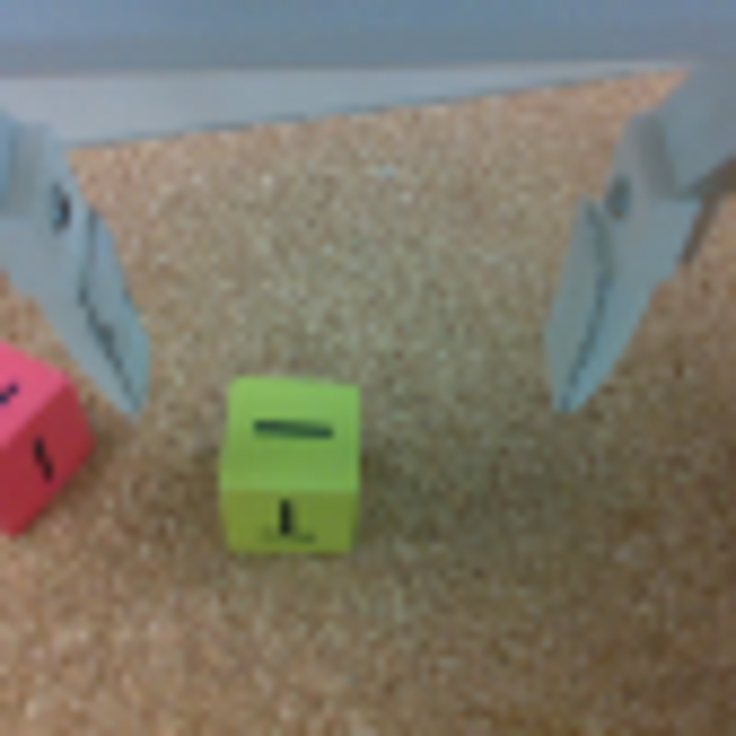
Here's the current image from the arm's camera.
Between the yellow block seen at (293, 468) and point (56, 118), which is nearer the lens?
I'd say the yellow block seen at (293, 468).

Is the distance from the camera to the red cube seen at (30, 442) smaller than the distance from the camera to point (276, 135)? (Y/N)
Y

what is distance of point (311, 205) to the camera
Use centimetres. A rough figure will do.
About 33 cm.

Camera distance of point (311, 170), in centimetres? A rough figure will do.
About 34 cm from the camera.

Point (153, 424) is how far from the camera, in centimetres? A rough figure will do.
Point (153, 424) sits about 27 cm away.

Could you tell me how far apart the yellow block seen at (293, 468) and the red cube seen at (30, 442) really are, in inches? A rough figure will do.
Somewhere around 3 in.

